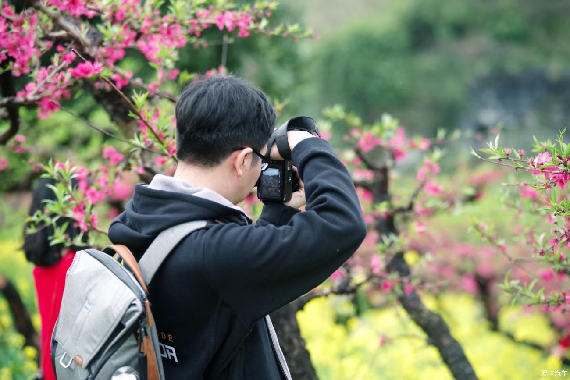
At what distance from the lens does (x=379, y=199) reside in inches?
119

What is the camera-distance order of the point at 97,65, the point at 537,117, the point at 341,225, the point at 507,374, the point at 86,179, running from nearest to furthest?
the point at 341,225 → the point at 97,65 → the point at 86,179 → the point at 507,374 → the point at 537,117

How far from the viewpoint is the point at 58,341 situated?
3.96ft

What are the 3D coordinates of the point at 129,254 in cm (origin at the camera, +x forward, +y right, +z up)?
(118, -36, -15)

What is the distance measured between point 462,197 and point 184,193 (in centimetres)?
353

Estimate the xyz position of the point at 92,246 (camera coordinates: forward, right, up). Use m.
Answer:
(2.21, -0.82, -0.24)

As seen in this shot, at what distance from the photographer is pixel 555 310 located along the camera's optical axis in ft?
6.35

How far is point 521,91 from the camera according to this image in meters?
23.1

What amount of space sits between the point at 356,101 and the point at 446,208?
79.6 feet

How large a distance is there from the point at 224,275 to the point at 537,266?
5.47 metres

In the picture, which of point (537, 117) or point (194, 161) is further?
point (537, 117)

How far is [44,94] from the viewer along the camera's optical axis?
2.03 m

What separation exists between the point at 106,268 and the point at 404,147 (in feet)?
7.28

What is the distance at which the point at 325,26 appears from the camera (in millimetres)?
31891

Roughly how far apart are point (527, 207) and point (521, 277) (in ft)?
14.2

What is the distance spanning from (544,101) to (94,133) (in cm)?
2177

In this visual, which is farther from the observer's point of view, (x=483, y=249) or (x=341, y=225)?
(x=483, y=249)

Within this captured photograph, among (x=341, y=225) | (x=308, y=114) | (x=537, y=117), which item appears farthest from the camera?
(x=537, y=117)

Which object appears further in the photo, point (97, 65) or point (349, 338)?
point (349, 338)

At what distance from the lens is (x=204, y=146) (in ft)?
3.98

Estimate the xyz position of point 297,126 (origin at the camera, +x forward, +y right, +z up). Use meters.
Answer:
(1.34, 0.03, 0.16)

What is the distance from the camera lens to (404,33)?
26.3 meters

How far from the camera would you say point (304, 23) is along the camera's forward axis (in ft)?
28.7
